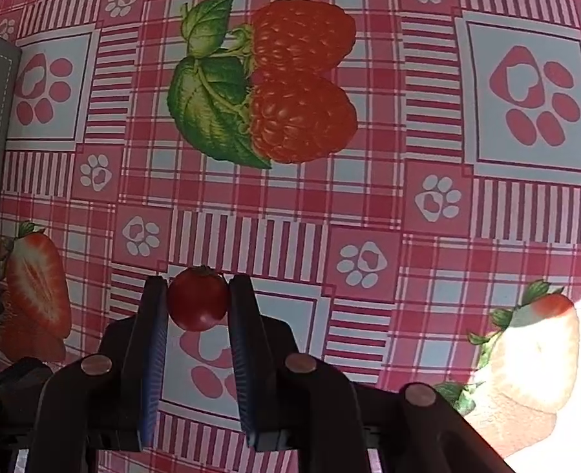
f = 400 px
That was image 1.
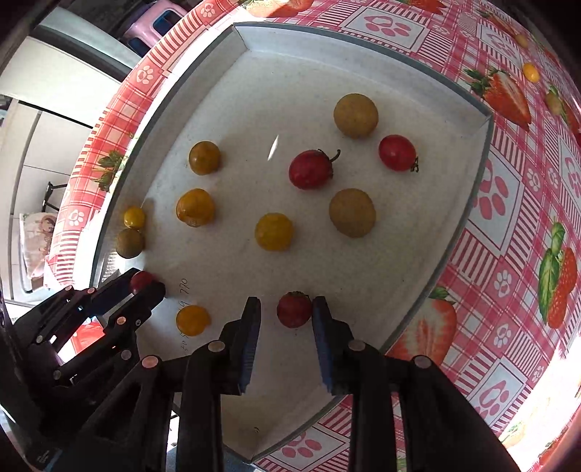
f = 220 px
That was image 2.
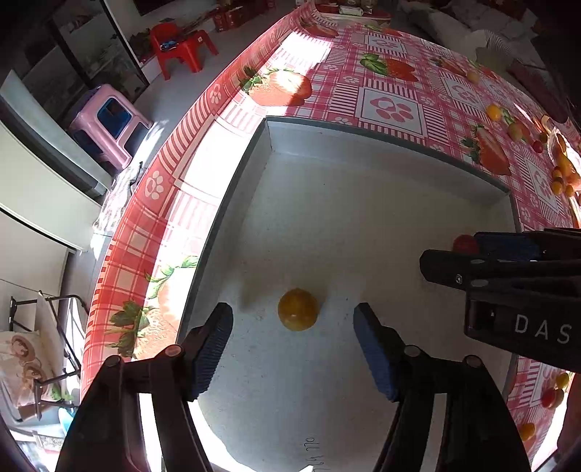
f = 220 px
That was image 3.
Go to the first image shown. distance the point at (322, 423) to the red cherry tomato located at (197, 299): 0.06 meters
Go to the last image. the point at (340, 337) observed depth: 0.12 meters
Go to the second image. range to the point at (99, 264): 0.15 meters
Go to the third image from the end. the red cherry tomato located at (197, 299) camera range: 0.12 meters
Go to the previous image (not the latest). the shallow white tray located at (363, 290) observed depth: 0.12 meters
